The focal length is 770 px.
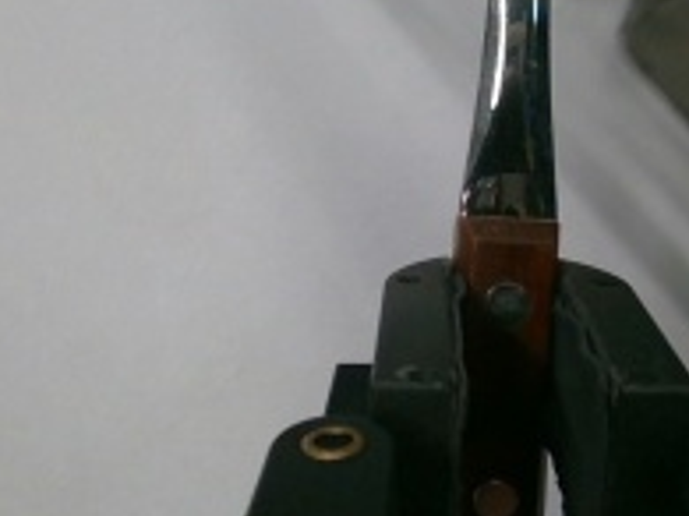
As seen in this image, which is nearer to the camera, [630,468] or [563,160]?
[630,468]

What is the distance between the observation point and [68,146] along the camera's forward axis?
0.194 metres

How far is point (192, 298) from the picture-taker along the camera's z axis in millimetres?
176

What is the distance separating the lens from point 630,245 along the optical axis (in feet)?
0.537

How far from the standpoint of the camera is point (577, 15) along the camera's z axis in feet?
0.603

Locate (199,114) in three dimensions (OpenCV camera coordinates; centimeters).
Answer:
(-3.4, -3.5, 19.1)

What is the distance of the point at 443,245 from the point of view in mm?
170

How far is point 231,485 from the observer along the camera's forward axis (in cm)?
16.1

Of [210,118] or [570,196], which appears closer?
[570,196]

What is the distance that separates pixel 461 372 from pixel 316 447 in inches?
0.61

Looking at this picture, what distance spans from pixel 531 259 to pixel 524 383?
15 mm

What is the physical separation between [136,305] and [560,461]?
118 mm

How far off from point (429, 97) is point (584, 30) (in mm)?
42

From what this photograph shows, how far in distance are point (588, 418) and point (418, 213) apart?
0.103 meters

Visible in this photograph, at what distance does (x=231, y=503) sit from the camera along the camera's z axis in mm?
160

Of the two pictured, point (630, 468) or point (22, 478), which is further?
point (22, 478)

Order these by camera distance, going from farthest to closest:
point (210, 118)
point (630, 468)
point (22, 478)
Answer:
1. point (210, 118)
2. point (22, 478)
3. point (630, 468)

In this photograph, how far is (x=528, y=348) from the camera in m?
0.089

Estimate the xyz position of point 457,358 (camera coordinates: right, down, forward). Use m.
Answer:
(0.011, 0.010, 0.076)

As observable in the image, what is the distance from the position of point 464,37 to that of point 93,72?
0.305 ft

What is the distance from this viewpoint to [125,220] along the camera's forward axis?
0.185 m

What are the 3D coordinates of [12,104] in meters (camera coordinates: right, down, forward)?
(-0.082, -0.038, 0.201)

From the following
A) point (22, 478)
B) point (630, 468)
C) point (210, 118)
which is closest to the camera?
point (630, 468)
